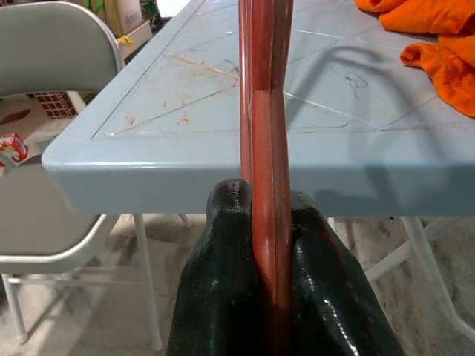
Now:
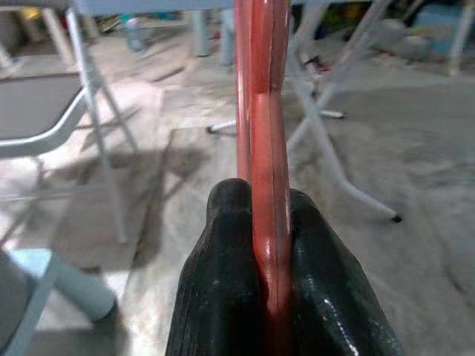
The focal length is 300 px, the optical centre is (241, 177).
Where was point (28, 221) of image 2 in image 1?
[66, 300]
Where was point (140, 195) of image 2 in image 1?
hidden
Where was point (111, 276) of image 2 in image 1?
out of view
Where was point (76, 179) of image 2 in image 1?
[121, 252]
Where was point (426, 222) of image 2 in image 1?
out of view
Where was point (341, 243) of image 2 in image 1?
on the gripper
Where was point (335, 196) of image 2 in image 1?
[436, 320]
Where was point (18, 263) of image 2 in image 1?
out of view
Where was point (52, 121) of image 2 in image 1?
[85, 227]
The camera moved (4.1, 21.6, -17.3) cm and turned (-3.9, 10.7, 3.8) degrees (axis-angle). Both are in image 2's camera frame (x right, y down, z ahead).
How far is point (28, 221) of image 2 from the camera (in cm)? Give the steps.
Match in image 1: (66, 300)
Lens distortion: small
Without the rotation = (66, 300) rotated by (3.9, -10.7, -3.8) degrees = (-3, 306)
Parallax in y = 306 - 221 = 85 px
Pixels from centre = 306 - 177 = 129 px
Depth = (focal length * move down - pixels from centre * move ahead) / parallax = (300 * 21.6 - 129 * (-17.3)) / 85 = (6480 - (-2231.7)) / 85 = 8711.7 / 85 = 102.5 cm
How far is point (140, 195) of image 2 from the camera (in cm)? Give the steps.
Match in image 1: hidden, so can't triangulate
Estimated depth ≈ 107.8 cm
